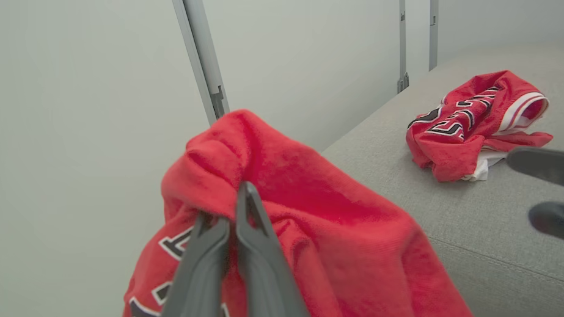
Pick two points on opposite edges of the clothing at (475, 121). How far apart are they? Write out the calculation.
Real span ≈ 12.2 cm
Edge pixels: (456, 88), (498, 160)
Span in the image = √((498 − 456)² + (160 − 88)²) = 83 px
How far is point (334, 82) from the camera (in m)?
1.06
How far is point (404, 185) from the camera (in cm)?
44.3
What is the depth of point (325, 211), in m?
0.10
